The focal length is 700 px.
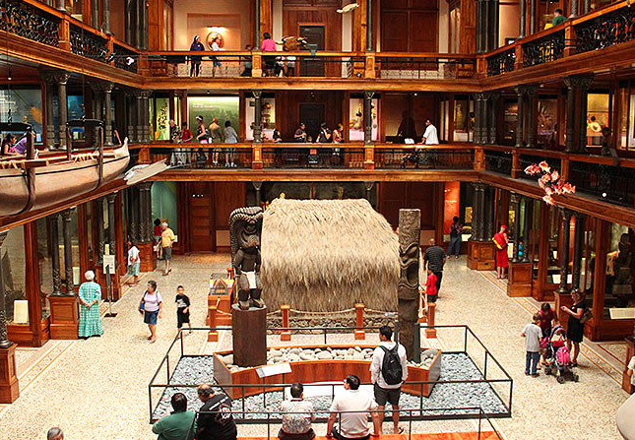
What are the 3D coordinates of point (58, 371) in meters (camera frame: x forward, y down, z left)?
(13.23, 2.85, 4.87)

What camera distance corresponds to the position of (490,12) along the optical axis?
74.1 feet

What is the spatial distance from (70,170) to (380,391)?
5471mm

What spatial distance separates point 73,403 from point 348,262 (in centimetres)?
628

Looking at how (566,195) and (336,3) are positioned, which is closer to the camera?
(566,195)

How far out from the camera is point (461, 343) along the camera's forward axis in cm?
1484

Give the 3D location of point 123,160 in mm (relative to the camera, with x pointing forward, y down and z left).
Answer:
(9021, -757, 2487)

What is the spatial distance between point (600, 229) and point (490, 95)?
8.65m

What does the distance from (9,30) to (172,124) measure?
35.2ft

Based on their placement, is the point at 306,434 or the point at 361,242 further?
the point at 361,242

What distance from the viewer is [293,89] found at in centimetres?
2204

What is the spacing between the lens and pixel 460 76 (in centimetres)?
2328

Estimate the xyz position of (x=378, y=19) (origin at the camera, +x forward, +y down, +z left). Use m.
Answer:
(25.45, -7.26, -2.21)

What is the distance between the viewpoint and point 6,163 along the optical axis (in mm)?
5838

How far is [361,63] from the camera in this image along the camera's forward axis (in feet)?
77.6

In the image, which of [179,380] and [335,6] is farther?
[335,6]

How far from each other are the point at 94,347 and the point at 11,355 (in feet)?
8.43

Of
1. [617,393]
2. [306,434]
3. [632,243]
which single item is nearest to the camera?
[306,434]

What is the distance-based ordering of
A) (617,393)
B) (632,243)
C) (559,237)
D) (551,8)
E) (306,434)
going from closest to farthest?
1. (306,434)
2. (617,393)
3. (632,243)
4. (559,237)
5. (551,8)

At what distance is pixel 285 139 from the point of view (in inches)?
1006

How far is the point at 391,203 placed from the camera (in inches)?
1018

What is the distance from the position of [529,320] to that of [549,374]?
3473mm

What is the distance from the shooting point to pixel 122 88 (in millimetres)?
21103
